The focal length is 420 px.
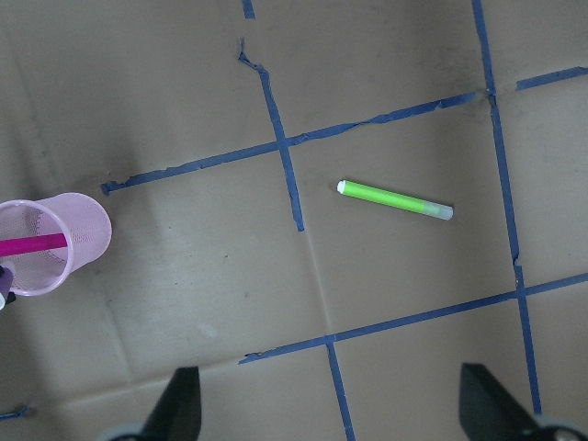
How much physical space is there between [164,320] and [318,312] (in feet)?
0.598

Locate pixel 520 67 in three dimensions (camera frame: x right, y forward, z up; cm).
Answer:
(24.4, 46.7, 16.5)

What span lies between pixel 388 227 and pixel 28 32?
443 mm

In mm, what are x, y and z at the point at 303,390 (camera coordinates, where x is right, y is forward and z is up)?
(5, 525, -213)

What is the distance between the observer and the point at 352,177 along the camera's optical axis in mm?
482

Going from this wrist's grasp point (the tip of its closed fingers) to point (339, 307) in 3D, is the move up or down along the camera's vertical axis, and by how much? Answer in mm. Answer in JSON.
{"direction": "down", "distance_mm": 47}

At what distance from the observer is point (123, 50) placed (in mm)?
451

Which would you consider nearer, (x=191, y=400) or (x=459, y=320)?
(x=191, y=400)

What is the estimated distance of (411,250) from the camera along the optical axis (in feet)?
1.636

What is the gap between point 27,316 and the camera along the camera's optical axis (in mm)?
498

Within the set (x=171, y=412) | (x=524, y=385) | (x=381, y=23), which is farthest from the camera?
(x=524, y=385)

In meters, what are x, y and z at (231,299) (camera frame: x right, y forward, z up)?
(-0.081, 0.502, -0.096)

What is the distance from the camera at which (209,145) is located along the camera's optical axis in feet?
1.546

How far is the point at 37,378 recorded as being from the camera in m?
0.512

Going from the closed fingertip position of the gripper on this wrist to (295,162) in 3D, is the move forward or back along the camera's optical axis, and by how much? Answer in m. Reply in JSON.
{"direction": "forward", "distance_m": 0.317}

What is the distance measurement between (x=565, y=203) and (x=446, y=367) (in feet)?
0.796

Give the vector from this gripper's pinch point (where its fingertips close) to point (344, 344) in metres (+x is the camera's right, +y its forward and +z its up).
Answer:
(0.044, 0.357, -0.095)

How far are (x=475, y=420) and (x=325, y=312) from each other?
381 mm

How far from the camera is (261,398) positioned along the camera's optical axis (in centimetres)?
52.5

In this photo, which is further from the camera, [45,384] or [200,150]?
[45,384]

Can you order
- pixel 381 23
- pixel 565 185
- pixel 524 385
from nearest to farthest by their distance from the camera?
pixel 381 23 < pixel 565 185 < pixel 524 385

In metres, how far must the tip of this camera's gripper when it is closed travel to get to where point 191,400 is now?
0.052

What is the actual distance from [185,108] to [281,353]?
306mm

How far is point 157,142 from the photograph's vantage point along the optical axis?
469 mm

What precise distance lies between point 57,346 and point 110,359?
0.211 feet

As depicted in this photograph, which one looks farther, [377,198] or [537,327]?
[537,327]

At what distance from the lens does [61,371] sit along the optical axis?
511 millimetres
